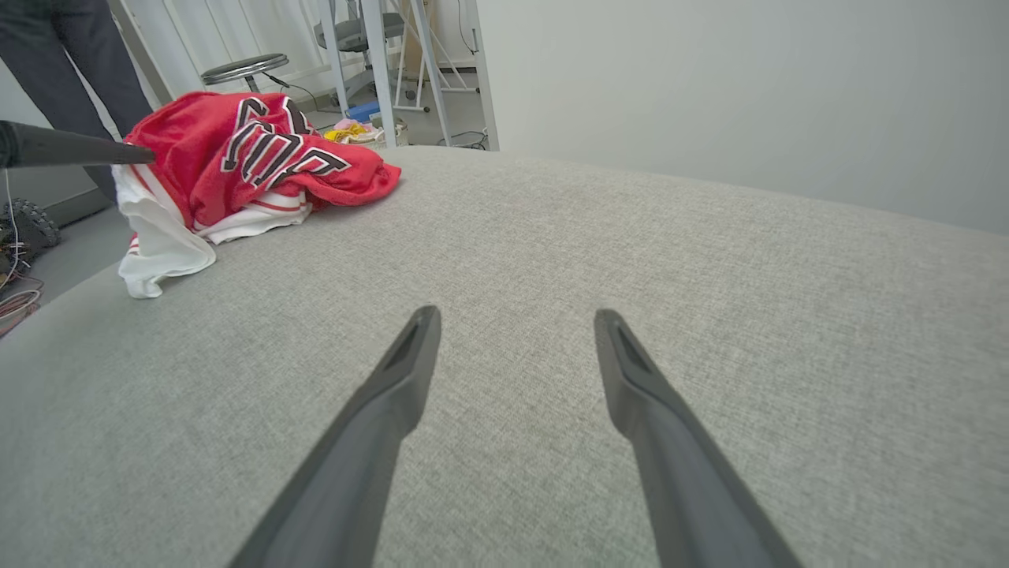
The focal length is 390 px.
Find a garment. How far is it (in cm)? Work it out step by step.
Position in the image: (247, 168)
Endpoints: (203, 92), (263, 231)
Apparent size = sqrt((263 - 203)^2 + (231 - 92)^2) = 151 px
Real size: about 12.4 cm
Distance from the camera = focal length * real size / apparent size = 390 * 12.4 / 151 = 32.0 cm
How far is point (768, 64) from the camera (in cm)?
41.5
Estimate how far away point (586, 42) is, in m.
0.536
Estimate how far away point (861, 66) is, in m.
0.365
